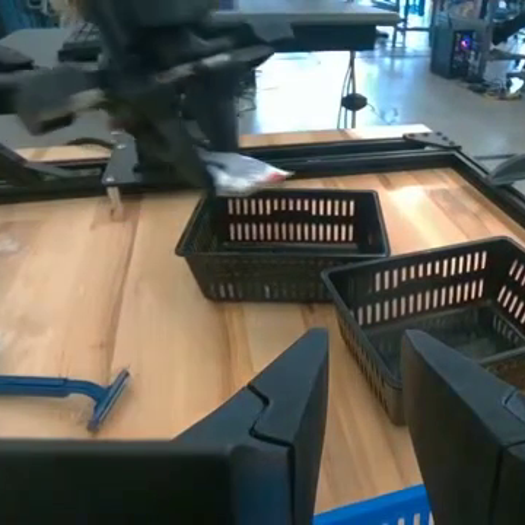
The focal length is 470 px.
Compared with the jaws, the razor at (34,390) is off to the left.
To be level with the razor at (34,390), the gripper must still advance 6 inches.
